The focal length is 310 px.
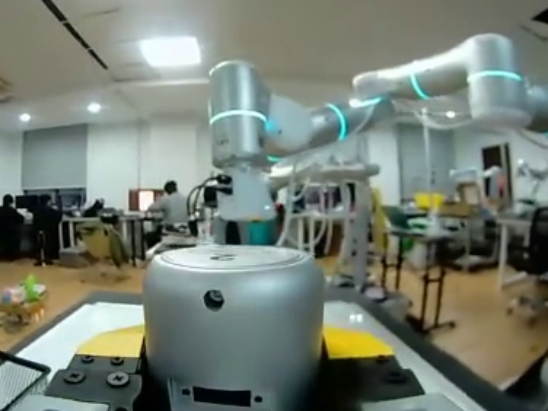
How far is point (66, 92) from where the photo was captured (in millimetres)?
3425

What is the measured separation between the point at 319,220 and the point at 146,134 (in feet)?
10.255

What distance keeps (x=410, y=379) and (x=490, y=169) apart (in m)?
5.677

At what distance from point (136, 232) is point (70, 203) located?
140.5 cm

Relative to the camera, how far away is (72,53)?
8.168ft

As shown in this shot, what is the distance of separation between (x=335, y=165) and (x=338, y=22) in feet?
5.172

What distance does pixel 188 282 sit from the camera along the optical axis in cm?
7.0

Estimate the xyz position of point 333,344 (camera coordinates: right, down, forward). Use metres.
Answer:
(0.020, 0.044, 0.090)

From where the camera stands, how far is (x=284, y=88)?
418.9 centimetres

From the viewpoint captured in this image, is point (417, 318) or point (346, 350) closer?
point (346, 350)

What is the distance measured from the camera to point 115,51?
8.879ft

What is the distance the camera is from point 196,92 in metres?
4.061

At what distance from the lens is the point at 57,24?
190.1cm

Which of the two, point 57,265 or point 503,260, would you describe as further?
point 57,265

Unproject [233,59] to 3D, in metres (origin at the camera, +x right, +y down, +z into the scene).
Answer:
(-0.438, -1.709, 3.296)

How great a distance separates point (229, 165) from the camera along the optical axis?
0.492 m

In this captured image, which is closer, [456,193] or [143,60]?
[143,60]
